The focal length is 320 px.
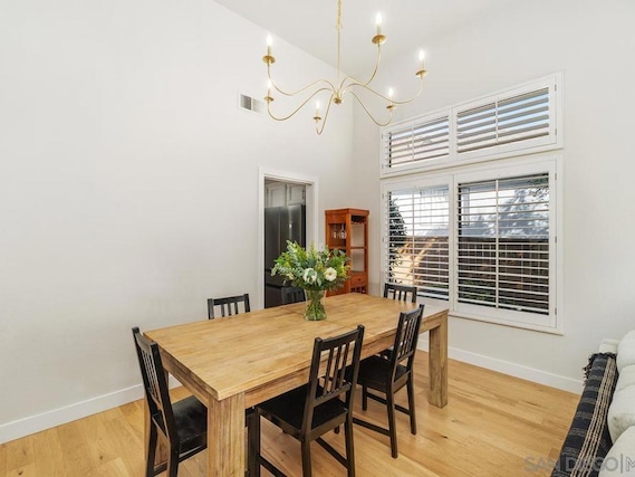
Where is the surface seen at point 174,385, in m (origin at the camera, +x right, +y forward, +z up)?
(-1.36, 2.96, -1.39)

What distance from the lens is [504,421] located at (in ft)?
8.10

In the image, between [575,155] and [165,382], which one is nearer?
[165,382]

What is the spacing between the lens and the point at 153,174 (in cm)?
281

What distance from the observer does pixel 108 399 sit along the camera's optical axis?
258cm

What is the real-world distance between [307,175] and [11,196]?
2.87 m

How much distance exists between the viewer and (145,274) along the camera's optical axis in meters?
2.77

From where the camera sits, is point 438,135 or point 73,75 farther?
point 438,135

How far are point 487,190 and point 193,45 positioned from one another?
3348 millimetres

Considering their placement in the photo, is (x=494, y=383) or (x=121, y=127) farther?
(x=494, y=383)

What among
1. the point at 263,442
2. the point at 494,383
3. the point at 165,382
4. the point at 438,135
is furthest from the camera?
the point at 438,135

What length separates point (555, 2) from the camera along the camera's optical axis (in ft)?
9.99

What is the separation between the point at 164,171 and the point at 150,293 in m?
1.11

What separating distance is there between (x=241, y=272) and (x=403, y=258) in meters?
2.09

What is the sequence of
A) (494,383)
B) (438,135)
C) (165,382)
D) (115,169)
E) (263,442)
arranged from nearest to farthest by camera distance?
(165,382), (263,442), (115,169), (494,383), (438,135)

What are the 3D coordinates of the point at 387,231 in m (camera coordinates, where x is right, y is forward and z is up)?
(0.95, 4.32, 0.09)

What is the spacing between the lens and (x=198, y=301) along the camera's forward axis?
310 centimetres

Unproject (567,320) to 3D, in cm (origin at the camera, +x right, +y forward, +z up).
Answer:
(232, 299, -76)

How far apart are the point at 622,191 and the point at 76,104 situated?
4.50 m

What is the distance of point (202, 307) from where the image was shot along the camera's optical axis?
3.13m

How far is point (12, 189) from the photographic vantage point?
2.16m

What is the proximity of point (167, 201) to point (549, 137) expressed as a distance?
3633mm

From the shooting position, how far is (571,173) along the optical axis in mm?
2953
